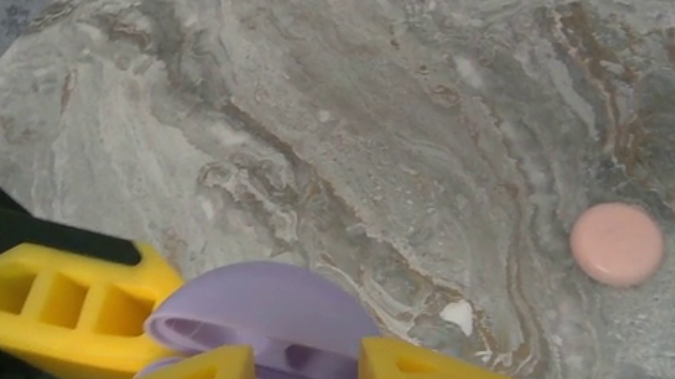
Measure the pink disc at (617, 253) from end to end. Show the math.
Real size ~ 4.9 cm
Opposite edges: (617, 202), (617, 286)
Size in the image = 286 - 202 = 84 px
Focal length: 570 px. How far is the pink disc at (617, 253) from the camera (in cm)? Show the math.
Distance from the camera = focal length * real size / size in the image = 570 * 4.9 / 84 = 33.2 cm
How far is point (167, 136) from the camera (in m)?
0.489
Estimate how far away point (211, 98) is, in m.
0.492
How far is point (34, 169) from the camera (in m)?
0.520
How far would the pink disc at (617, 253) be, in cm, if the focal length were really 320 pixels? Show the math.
Distance from the camera = focal length * real size / size in the image = 320 * 4.9 / 84 = 18.7 cm
